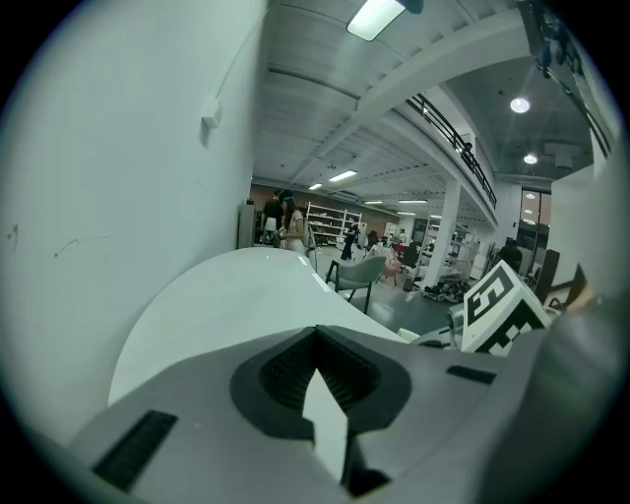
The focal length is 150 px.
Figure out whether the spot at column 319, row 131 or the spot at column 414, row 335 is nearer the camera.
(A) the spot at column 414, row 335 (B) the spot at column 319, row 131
(A)
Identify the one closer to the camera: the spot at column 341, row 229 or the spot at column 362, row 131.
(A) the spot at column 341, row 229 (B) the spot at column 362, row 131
(B)
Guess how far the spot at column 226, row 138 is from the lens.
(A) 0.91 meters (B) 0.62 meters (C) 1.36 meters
(B)
